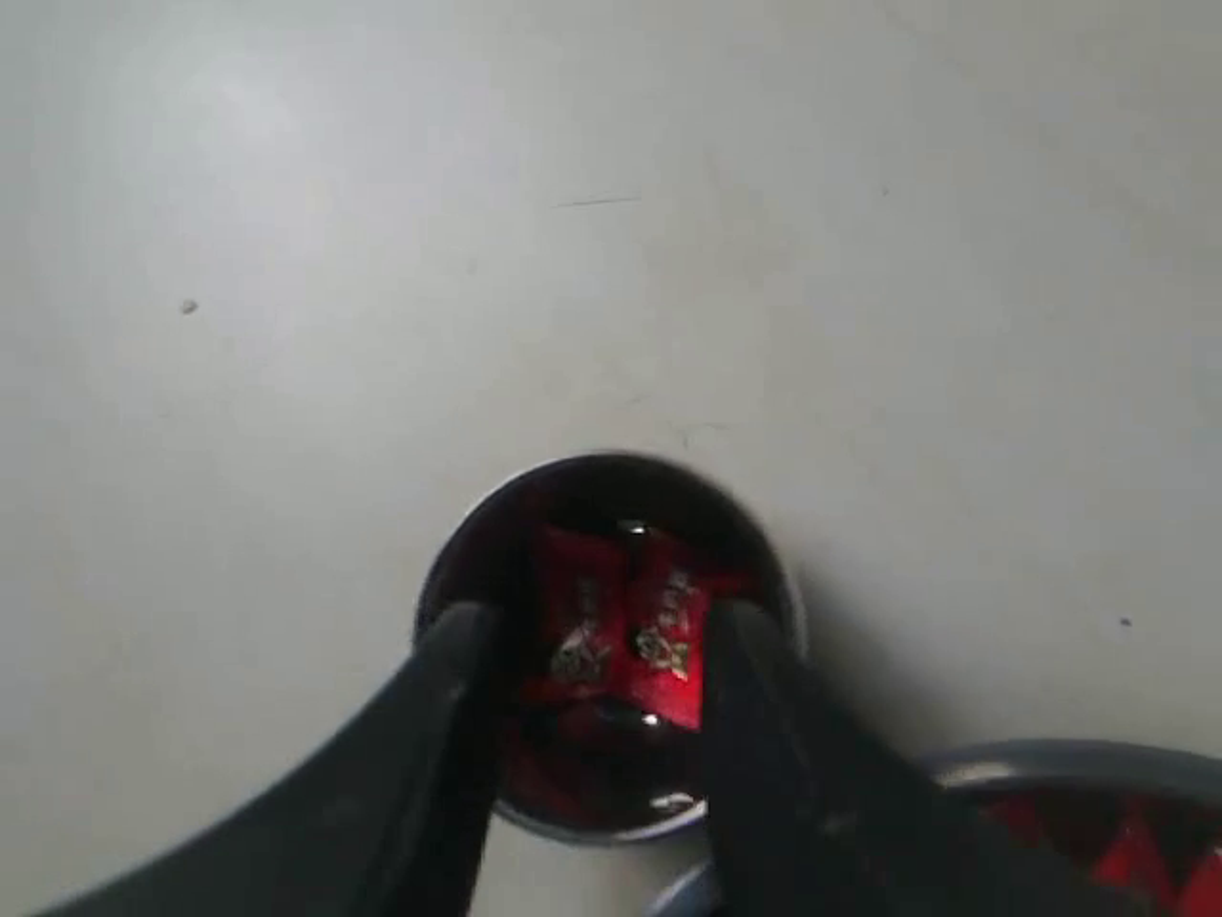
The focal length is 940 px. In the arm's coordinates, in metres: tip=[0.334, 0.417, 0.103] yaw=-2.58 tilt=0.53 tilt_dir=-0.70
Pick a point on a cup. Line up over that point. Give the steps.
Cup: pixel (753, 547)
Spot straight below the gripper: (667, 623)
Offset right in the image ~ 0.020 m
Offset up in the image ~ 0.016 m
Image right, in the arm's axes = (cos(yaw), sin(yaw)) = (cos(-2.58), sin(-2.58)) = (-0.846, -0.533)
Image up, in the arm's axes = (-sin(yaw), cos(yaw)) = (0.533, -0.846)
Move = offset right * image right + offset up * image up = 0.020 * (-0.846, -0.533) + 0.016 * (0.533, -0.846) = (-0.008, -0.024) m
New position = tip + move = (0.334, 0.417) + (-0.008, -0.024) = (0.326, 0.393) m
Distance to move = sqrt((-0.008)**2 + (-0.024)**2) = 0.025 m
Lined up to begin with (within 0.02 m)? 0.025 >= 0.02, so no
